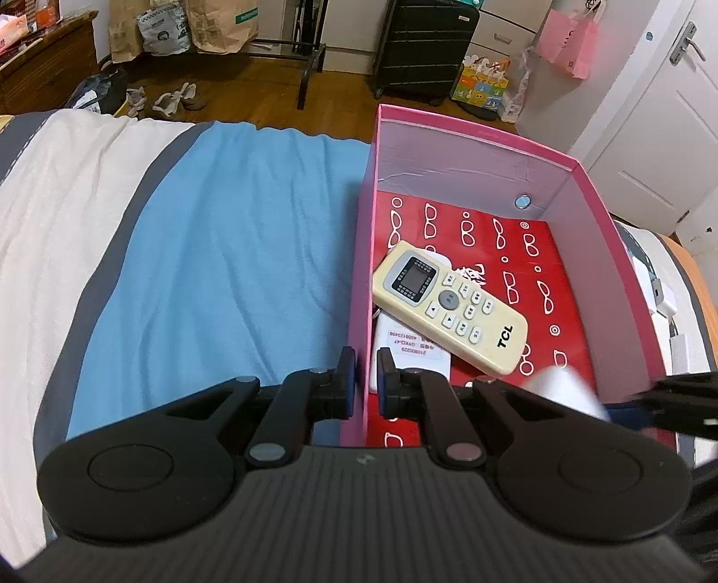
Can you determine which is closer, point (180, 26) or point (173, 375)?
point (173, 375)

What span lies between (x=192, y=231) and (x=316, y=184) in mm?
130

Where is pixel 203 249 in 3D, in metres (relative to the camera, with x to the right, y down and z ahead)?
(-0.136, -0.025, 0.263)

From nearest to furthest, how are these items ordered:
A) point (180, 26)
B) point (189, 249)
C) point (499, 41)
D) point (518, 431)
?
point (518, 431) → point (189, 249) → point (180, 26) → point (499, 41)

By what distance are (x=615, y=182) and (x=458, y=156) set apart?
141.9cm

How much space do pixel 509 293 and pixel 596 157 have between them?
4.231ft

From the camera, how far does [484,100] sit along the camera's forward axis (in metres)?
1.441

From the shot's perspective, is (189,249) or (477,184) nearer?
(189,249)

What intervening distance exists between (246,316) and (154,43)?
4.632 ft

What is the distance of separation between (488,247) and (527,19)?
1626 mm

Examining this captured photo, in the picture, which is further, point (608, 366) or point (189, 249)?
point (189, 249)

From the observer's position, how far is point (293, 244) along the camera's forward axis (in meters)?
0.283

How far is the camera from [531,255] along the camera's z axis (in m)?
0.294

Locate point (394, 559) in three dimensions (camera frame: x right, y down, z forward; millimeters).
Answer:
(5, 41, 37)

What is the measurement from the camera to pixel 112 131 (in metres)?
0.324

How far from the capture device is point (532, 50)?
120.6 centimetres

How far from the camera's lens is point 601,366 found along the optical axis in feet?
0.718

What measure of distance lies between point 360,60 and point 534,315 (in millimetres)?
1525

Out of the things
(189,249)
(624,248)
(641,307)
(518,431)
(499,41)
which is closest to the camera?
(518,431)

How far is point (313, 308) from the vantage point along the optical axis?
0.835 ft

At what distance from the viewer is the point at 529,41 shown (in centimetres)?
121.1

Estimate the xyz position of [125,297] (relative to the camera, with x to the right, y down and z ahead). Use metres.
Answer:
(-0.194, 0.015, 0.224)

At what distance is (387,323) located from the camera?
223 millimetres
